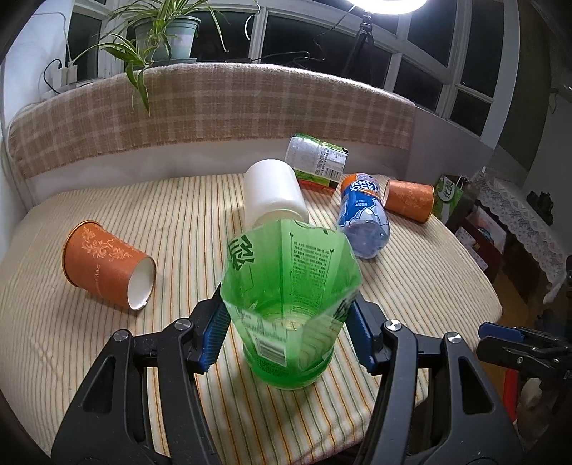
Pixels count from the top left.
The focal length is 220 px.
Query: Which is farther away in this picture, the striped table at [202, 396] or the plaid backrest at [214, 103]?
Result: plaid backrest
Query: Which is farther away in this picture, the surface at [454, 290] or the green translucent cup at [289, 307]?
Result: surface at [454, 290]
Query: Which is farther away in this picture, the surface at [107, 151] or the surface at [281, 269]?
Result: surface at [107, 151]
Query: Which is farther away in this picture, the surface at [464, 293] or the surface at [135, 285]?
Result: surface at [464, 293]
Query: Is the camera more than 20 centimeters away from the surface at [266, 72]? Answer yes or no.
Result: Yes
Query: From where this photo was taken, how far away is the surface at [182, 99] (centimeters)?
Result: 28.0
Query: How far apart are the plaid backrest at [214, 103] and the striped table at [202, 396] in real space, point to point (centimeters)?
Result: 38.2
